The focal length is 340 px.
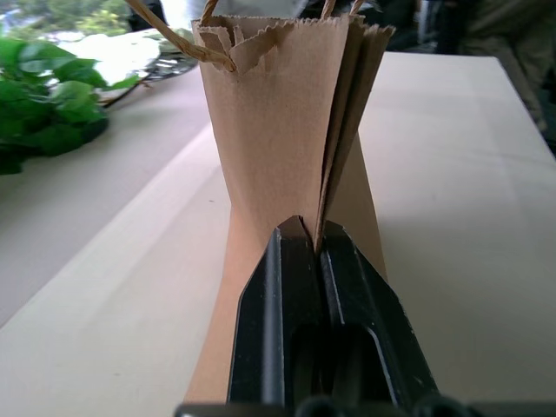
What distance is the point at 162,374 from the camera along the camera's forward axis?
0.609 ft

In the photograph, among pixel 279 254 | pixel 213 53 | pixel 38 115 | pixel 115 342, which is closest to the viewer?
pixel 279 254

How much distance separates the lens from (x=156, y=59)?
0.591 metres

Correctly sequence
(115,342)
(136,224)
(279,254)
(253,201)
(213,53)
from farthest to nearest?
(136,224)
(115,342)
(253,201)
(213,53)
(279,254)

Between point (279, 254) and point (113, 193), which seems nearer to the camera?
point (279, 254)

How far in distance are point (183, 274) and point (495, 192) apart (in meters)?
0.251

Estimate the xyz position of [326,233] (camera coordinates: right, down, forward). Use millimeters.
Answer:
(11, 5, 79)

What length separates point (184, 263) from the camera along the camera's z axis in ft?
0.813

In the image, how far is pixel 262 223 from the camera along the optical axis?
0.124m

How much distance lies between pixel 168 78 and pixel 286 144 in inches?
22.11

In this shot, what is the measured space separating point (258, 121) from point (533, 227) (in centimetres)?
24.0

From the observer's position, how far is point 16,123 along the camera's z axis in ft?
1.186

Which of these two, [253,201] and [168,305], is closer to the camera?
[253,201]

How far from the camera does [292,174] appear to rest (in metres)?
0.093

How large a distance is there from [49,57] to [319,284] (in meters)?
0.468

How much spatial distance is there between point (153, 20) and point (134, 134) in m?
0.348

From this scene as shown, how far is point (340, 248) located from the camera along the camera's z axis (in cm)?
7.3

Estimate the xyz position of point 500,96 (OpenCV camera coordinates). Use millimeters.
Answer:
(273, -143, 418)

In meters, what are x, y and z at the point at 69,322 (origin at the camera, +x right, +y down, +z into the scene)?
(-0.134, 0.071, 0.217)

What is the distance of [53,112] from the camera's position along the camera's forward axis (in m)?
0.383

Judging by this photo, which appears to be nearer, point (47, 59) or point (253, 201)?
point (253, 201)

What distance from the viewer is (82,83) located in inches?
15.57

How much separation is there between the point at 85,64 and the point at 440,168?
43.3 cm
